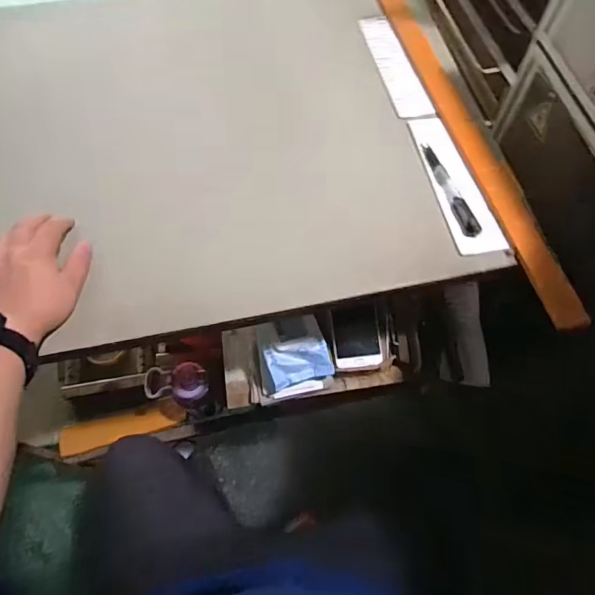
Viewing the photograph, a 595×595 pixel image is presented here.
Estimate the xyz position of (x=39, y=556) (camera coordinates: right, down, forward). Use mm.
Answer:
(-636, 638, 1116)

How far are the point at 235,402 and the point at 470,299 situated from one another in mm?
392

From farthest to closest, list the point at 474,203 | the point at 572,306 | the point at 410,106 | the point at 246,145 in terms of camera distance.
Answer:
the point at 246,145 > the point at 410,106 > the point at 474,203 > the point at 572,306

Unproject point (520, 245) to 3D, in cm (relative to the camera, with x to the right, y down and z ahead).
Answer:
(24.7, -5.8, 50.1)

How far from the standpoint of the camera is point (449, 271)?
1.620 ft

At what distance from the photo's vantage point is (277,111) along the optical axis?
777 mm

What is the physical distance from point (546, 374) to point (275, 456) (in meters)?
0.771

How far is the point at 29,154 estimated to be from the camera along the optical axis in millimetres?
605

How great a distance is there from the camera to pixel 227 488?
116.2 centimetres

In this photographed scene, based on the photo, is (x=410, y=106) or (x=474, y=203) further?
(x=410, y=106)

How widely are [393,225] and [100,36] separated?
0.501 m

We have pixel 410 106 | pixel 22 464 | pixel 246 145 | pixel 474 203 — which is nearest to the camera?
pixel 474 203

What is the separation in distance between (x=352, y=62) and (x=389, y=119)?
0.751 feet

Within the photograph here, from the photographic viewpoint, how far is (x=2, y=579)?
105.7 cm

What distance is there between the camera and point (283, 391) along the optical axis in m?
0.687

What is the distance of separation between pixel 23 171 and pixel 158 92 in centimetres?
23.7

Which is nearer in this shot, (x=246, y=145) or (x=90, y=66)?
(x=90, y=66)

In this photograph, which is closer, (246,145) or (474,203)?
(474,203)

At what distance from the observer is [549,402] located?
2.226 feet

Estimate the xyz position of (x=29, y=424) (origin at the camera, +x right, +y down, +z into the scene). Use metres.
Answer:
(-0.580, 0.275, 0.978)

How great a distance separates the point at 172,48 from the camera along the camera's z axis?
27.58 inches

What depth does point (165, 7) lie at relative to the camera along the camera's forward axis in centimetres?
68.2

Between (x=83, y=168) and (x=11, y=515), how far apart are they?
89.8 centimetres
